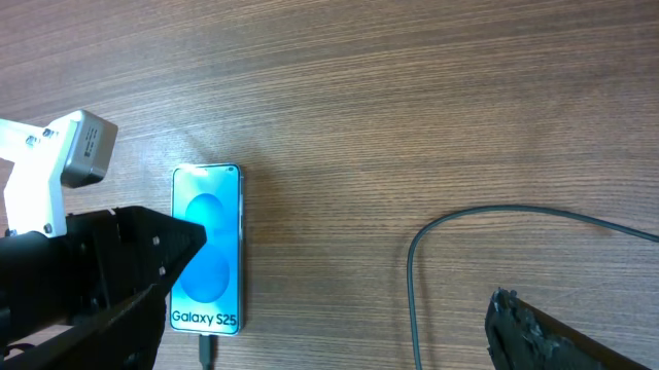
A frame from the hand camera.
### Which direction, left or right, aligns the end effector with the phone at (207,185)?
left

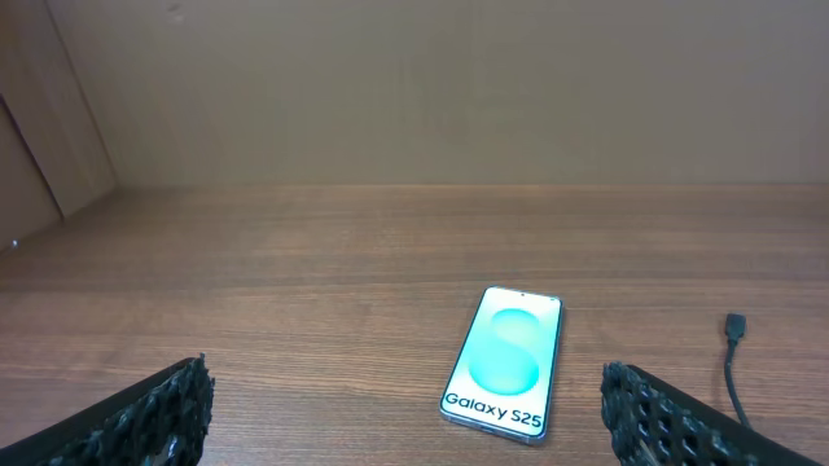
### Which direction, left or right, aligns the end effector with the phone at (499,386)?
right

